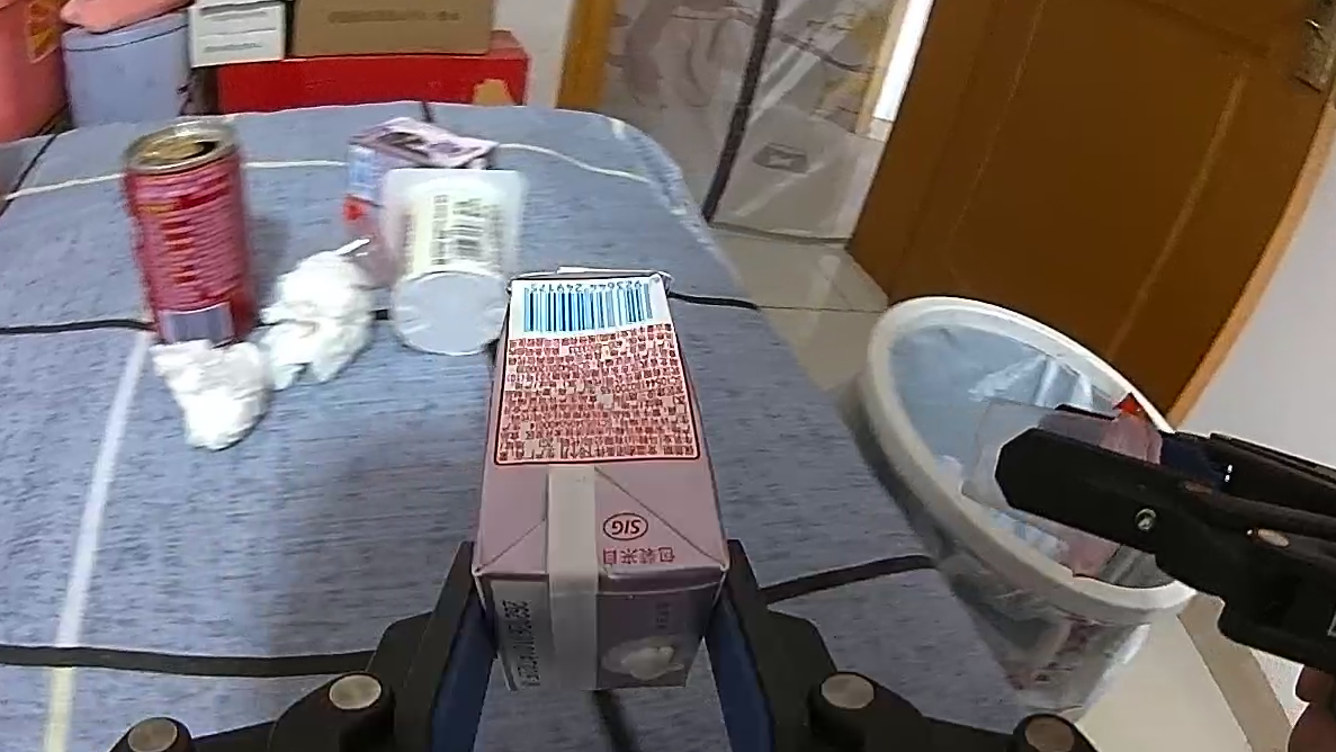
What is the real-world size of the small purple carton @ (602, 558) at its longest?
A) 6 inches
B) 3 inches
Answer:
B
Please tell me the depth of the small purple carton @ (602, 558) as seen from the camera.
A) 4 inches
B) 7 inches
C) 2 inches
D) 1 inch
Answer:
A
For the small purple carton @ (602, 558), is its width over 0.7 inches?
A) No
B) Yes
Answer:
B
